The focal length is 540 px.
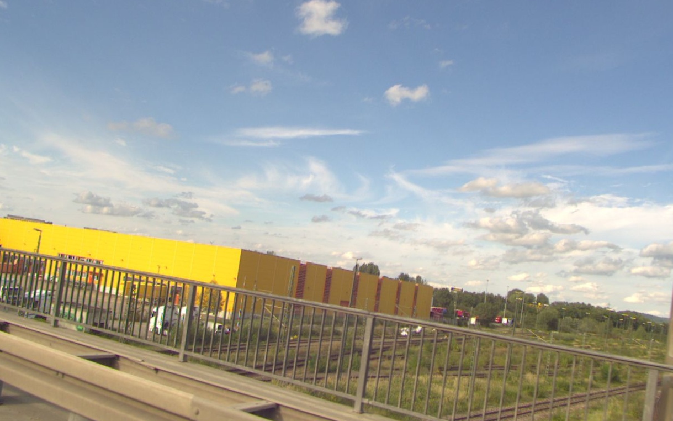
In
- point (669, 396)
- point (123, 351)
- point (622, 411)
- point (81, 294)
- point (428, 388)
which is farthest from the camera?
point (622, 411)

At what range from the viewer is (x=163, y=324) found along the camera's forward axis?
680cm

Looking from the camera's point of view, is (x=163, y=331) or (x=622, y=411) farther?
(x=622, y=411)

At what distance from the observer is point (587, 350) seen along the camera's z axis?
440cm

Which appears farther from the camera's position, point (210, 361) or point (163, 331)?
point (210, 361)

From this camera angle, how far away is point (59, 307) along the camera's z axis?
788 cm

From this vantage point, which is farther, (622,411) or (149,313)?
(622,411)

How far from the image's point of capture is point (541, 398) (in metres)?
64.9

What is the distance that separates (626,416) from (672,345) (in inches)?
2621

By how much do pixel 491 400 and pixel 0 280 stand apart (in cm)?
5695

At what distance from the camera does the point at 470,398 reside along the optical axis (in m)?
53.3

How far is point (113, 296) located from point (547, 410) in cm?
5944

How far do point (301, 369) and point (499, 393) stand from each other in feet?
73.6

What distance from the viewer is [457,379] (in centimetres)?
6113

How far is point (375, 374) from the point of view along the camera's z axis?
63623 mm

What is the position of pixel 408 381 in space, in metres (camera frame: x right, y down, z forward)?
(7.48, 17.12, 55.39)

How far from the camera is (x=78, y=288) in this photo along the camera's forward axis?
781 cm

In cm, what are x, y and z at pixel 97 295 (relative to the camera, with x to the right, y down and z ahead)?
(-330, 113, 744)

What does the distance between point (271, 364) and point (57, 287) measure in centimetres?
5417

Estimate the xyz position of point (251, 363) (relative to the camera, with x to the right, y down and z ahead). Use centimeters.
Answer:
(-924, 1597, 5783)

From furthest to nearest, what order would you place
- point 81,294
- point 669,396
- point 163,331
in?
point 81,294, point 163,331, point 669,396

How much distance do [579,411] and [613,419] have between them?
134 inches

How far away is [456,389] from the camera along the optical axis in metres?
58.1
